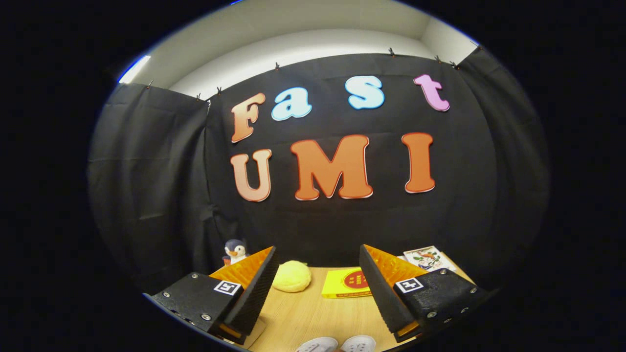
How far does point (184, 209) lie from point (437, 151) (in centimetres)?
145.6

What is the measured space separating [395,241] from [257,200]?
750 mm

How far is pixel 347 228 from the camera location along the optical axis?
0.700m

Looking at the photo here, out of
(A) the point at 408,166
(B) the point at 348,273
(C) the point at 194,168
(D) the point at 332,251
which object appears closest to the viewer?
(B) the point at 348,273

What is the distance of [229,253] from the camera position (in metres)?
0.559

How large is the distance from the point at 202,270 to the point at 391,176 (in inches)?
52.39

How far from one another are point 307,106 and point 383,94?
1.230 feet

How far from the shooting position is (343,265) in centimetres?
71.8

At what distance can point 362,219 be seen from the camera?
2.225ft

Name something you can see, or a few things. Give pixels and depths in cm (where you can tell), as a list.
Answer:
- yellow plush ball (292, 276): 47.9 cm
- small penguin toy (236, 251): 56.8 cm
- flat yellow box (345, 283): 45.8 cm
- wooden table (313, 313)

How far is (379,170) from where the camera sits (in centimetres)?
64.2

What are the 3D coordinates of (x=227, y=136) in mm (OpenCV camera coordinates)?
(-569, -336, 865)

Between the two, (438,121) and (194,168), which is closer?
(438,121)

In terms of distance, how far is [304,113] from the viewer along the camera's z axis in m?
0.715

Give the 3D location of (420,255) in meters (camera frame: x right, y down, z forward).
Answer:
(0.410, 0.335, 0.475)

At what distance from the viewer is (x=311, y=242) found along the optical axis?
0.756m

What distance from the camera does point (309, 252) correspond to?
0.764m
